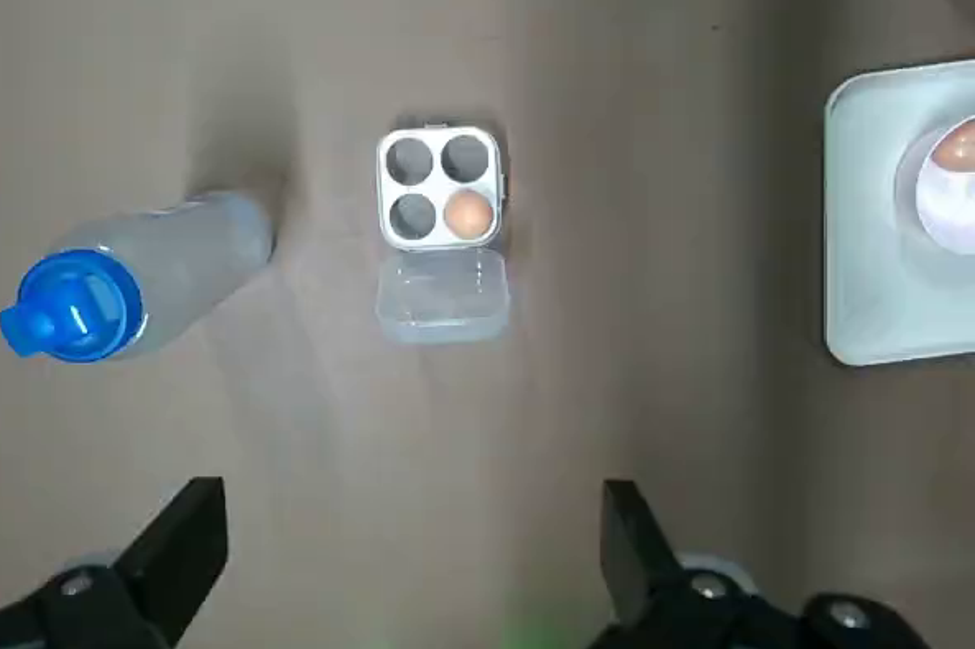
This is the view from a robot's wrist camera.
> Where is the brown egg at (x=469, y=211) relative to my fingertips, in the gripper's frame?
right by 1.6 cm, up by 6.1 cm, forward by 37.9 cm
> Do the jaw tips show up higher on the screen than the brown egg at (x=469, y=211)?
no
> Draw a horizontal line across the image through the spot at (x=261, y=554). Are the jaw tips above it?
yes
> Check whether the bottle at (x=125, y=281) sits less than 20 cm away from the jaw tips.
no
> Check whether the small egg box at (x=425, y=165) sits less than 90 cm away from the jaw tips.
yes
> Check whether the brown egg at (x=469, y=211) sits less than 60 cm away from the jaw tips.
yes
